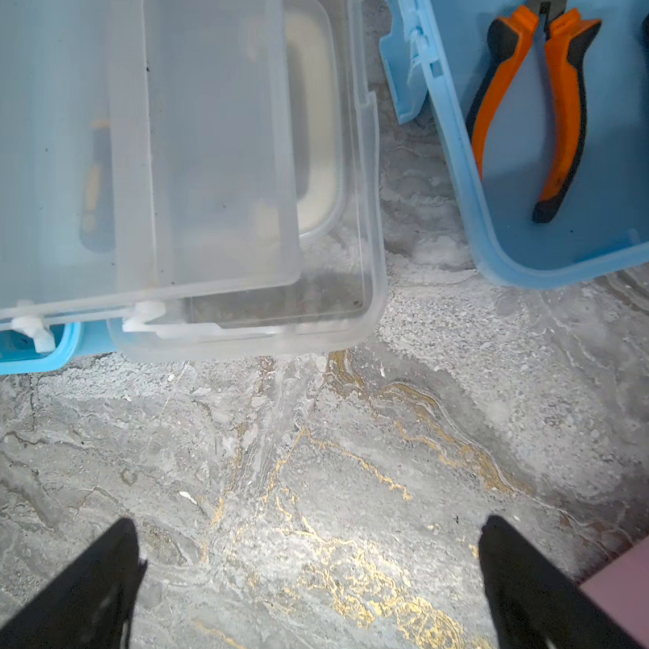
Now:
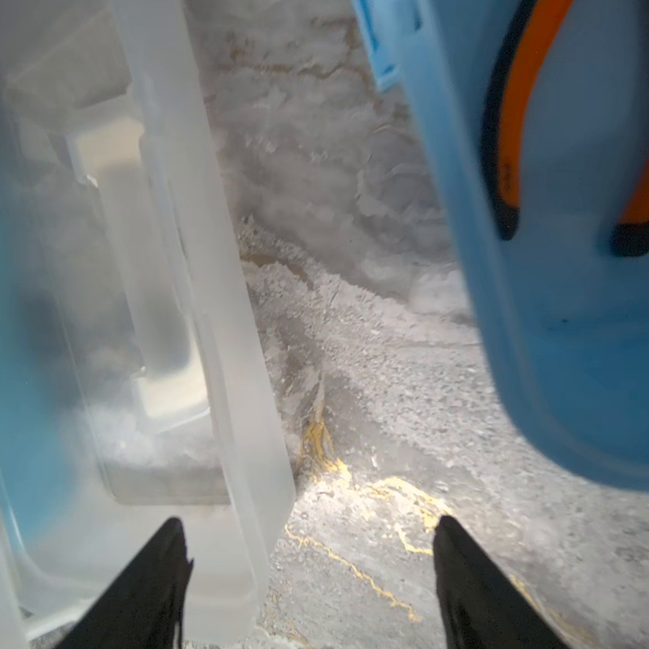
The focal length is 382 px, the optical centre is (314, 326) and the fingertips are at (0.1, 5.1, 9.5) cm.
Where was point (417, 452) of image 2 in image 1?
[414, 361]
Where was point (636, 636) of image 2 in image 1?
[560, 482]
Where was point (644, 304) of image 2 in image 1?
[552, 253]
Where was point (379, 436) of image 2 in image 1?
[386, 352]
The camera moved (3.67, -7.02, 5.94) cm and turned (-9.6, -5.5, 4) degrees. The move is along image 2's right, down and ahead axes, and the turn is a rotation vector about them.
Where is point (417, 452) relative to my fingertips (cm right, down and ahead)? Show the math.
In image 1: (414, 361)
Lens distortion: small
Without the rotation = (414, 361) rotated by (9.6, 5.5, -4) degrees = (454, 288)
Parallax in y = 288 − 452 = -164 px
Pixels from centre = 288 − 326 = -38 px
Depth = (focal length × move down − pixels from centre × move ahead) ÷ parallax = (382 × (-7.02) − (-38) × 5.94) ÷ (-164) = (-2681.64 − (-225.72)) ÷ (-164) = -2455.92 ÷ (-164) = 15.0 cm
Right of the camera ≈ 4.0 cm
Down from the camera ≈ 4.6 cm
Offset = (right, down, depth) − fingertips = (4.0, 4.6, 15.0) − (0.1, 5.1, 9.5) = (3.9, -0.5, 5.5) cm
Between the fingers? no
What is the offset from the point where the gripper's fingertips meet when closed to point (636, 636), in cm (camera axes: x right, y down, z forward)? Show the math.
In image 1: (560, 482)
Lens distortion: small
Without the rotation = (560, 482) rotated by (9.6, 5.5, -4) degrees = (610, 401)
Parallax in y = 401 − 636 = -235 px
Pixels from centre = 401 − 326 = 75 px
Depth = (focal length × move down − pixels from centre × move ahead) ÷ parallax = (382 × (-7.02) − 75 × 5.94) ÷ (-235) = (-2681.64 − 445.5) ÷ (-235) = -3127.14 ÷ (-235) = 13.3 cm
Right of the camera ≈ 11.3 cm
Down from the camera ≈ 10.1 cm
Offset = (right, down, depth) − fingertips = (11.3, 10.1, 13.3) − (0.1, 5.1, 9.5) = (11.2, 5.0, 3.8) cm
Between the fingers? no
